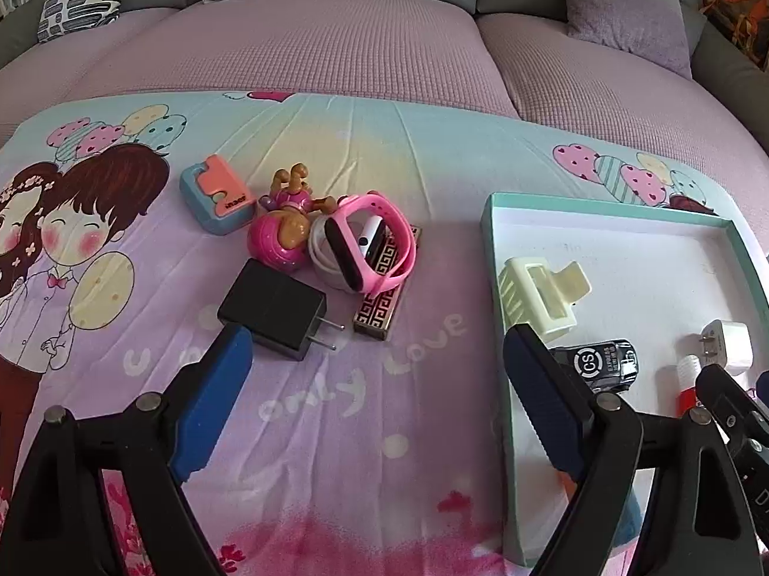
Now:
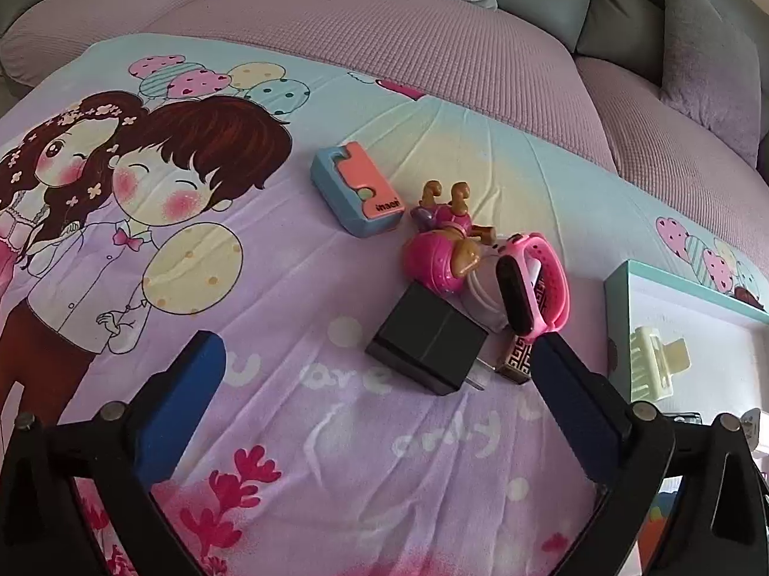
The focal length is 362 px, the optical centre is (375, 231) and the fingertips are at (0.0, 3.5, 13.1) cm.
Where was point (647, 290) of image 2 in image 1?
[534, 220]
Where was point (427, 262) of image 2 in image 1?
[258, 241]
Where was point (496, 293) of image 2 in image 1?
[332, 255]
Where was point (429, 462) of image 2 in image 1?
[294, 424]
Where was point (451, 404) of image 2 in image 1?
[311, 367]
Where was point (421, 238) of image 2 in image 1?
[253, 222]
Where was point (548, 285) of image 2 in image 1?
[395, 237]
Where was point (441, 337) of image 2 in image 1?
[275, 305]
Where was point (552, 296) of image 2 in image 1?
[399, 247]
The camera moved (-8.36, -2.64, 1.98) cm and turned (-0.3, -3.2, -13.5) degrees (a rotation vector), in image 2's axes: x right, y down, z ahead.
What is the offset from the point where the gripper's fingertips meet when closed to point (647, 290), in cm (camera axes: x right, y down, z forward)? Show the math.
In image 1: (534, 220)
Lens distortion: too large to triangulate
Depth by eye ≈ 22.3 cm
Right of the camera ≈ 21.5 cm
Down from the camera ≈ 4.6 cm
From the fingertips = (right, down, depth) - fingertips = (21.5, 4.6, 22.3) - (0.0, 3.5, 13.1) = (21.5, 1.1, 9.2) cm
Is that point where the fingertips would close? no
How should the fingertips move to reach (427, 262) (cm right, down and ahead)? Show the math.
In image 1: (258, 241)
Lens distortion: small
Without the rotation = (258, 241) rotated by (0.3, 3.2, 13.5) degrees = (281, 214)
Parallax in x = 281 - 427 = -146 px
Pixels from centre = 281 - 375 = -94 px
Depth = (focal length * move right - pixels from centre * move ahead) / parallax = (362 * (-8.36) - (-94) * 1.98) / (-146) = (-3026.32 - (-186.12)) / (-146) = -2840.2 / (-146) = 19.5 cm
Right of the camera = (x - centre x) * depth / focal length = (427 - 375) * 19.5 / 362 = 2.8 cm
Down from the camera = (y - centre y) * depth / focal length = (262 - 231) * 19.5 / 362 = 1.7 cm
From the fingertips = (right, down, depth) - fingertips = (2.8, 1.7, 19.5) - (0.0, 3.5, 13.1) = (2.8, -1.8, 6.4) cm
Is that point where the fingertips would close? no
